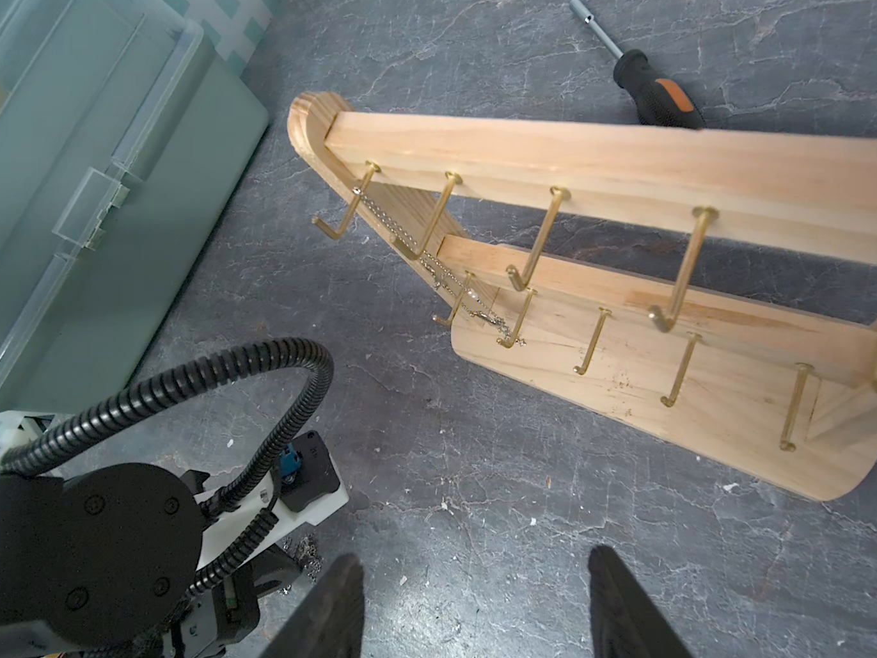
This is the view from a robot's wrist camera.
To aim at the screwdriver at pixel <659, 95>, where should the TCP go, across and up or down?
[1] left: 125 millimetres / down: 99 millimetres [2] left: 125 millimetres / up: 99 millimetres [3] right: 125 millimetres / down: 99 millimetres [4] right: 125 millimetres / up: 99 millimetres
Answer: 4
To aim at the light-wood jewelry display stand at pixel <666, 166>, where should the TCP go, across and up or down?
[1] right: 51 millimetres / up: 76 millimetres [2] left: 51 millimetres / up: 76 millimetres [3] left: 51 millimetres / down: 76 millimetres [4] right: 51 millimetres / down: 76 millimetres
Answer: 1
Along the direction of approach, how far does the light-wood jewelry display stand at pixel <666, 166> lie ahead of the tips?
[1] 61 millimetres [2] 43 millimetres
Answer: 1
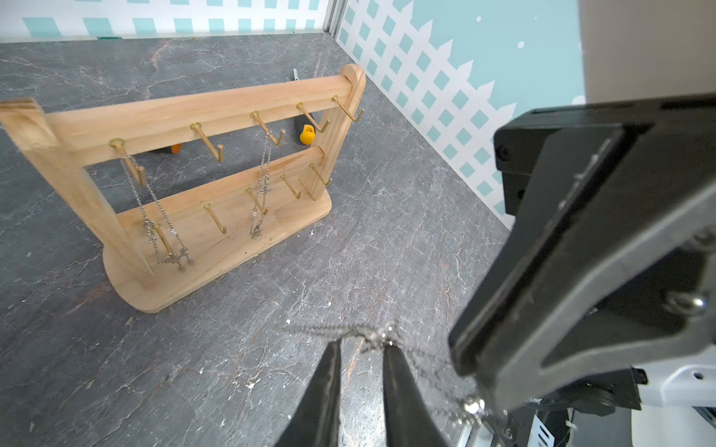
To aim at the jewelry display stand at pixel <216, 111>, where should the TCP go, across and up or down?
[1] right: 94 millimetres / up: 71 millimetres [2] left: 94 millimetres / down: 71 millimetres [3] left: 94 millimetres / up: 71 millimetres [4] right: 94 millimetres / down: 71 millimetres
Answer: 3
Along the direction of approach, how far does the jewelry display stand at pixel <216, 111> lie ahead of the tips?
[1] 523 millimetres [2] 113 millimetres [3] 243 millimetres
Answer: 2
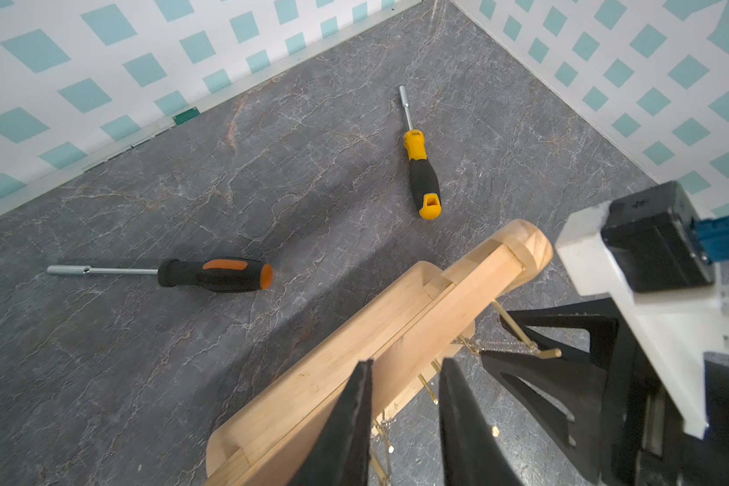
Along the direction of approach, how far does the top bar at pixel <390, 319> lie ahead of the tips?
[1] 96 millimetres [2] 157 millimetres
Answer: 2
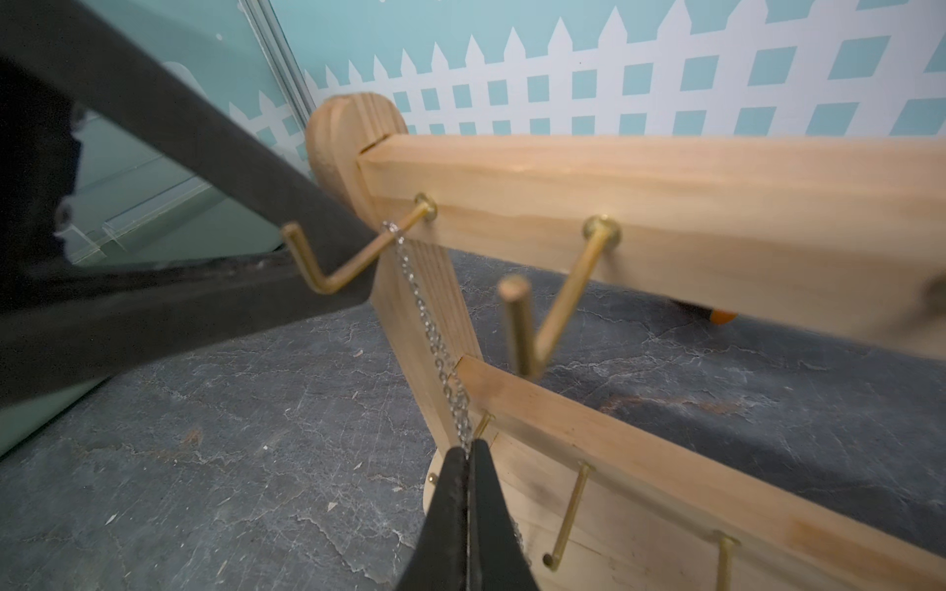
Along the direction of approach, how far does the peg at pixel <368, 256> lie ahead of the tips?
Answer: 9 millimetres.
